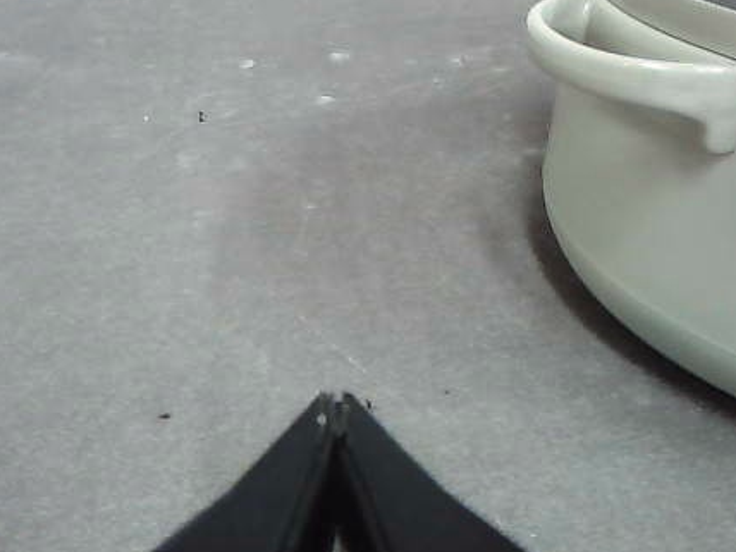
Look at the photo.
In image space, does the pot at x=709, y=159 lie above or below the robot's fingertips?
above
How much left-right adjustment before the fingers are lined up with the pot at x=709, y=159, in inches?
right: 4
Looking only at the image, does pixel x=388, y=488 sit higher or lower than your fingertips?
lower
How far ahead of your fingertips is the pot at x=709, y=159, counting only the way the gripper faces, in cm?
10
